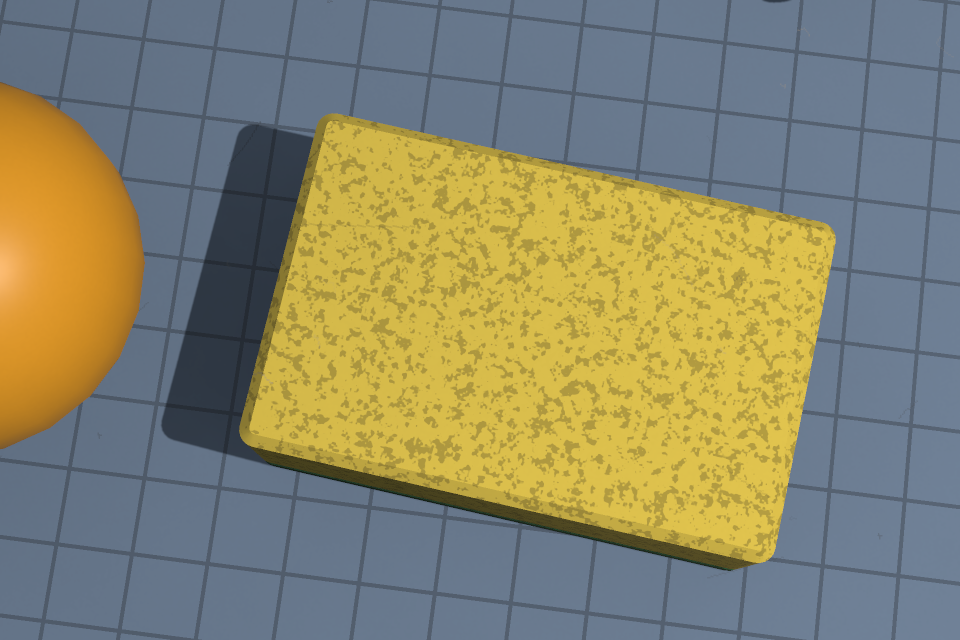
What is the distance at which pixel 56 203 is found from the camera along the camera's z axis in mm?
287

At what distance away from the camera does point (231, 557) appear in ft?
1.084

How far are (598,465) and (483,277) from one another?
0.127 feet

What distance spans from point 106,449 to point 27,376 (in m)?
0.048

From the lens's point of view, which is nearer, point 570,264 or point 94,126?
point 570,264

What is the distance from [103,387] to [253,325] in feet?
0.103

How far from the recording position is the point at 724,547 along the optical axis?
295 millimetres

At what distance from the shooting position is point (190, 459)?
13.14 inches

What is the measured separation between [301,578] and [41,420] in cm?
6.1

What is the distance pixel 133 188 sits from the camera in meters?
0.343

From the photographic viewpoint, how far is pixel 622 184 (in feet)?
1.006

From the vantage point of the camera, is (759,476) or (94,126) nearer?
(759,476)

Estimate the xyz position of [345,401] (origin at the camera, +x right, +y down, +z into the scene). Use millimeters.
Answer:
(-23, 14, 299)

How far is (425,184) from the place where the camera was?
12.05 inches

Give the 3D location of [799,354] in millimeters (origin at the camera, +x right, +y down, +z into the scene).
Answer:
(56, 6, 301)

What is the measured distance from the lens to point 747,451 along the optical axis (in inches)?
11.72

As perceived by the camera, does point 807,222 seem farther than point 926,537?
No
